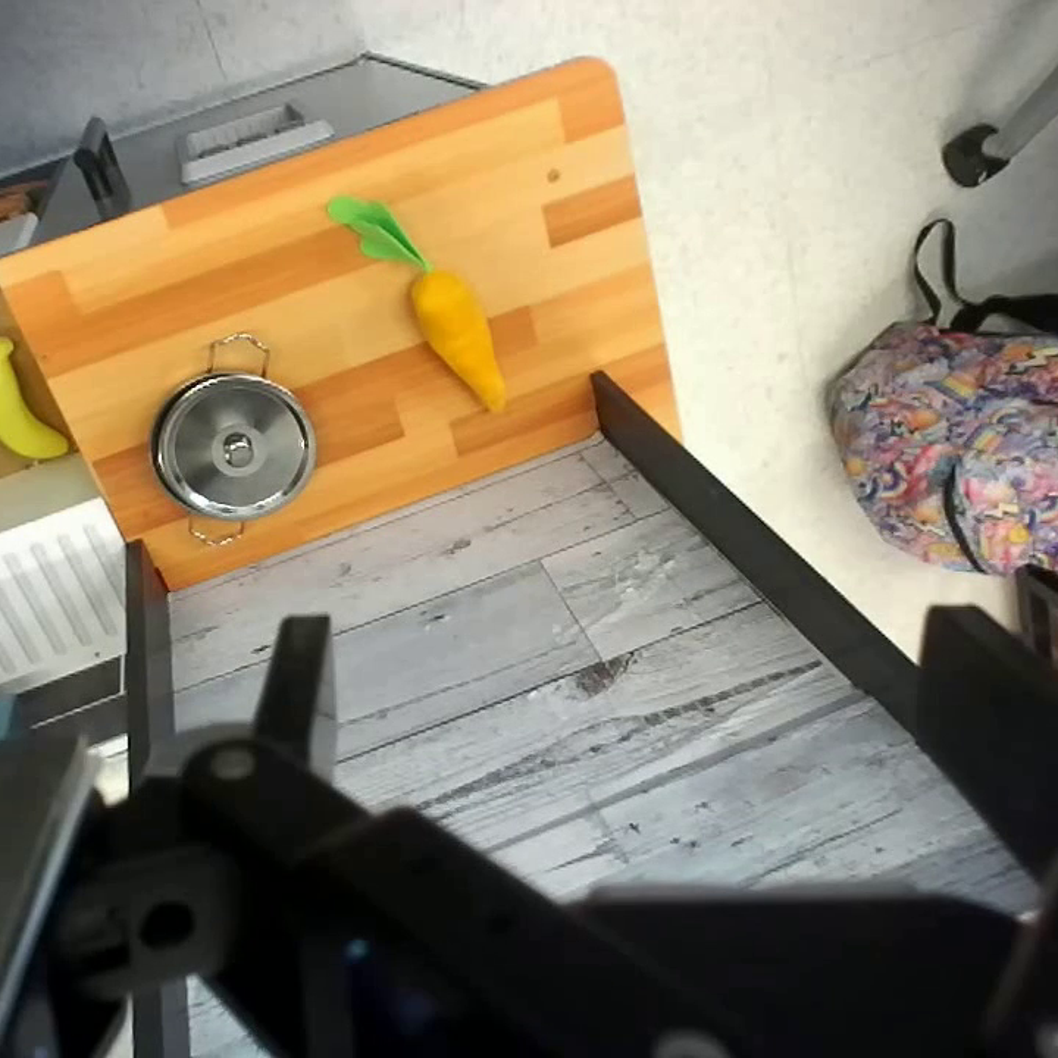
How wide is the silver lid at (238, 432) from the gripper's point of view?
99 millimeters
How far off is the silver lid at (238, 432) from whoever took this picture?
661 millimeters
